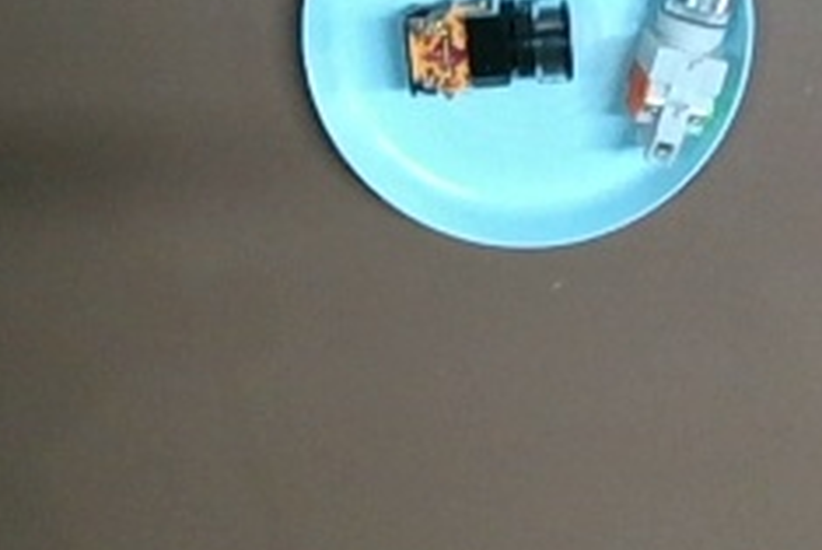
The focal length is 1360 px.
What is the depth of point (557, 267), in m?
0.61
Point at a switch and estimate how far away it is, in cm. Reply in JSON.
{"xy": [487, 47], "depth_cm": 54.6}
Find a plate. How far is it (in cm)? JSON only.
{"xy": [498, 187], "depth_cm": 59.4}
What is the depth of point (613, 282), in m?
0.61
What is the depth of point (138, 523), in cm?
64.3
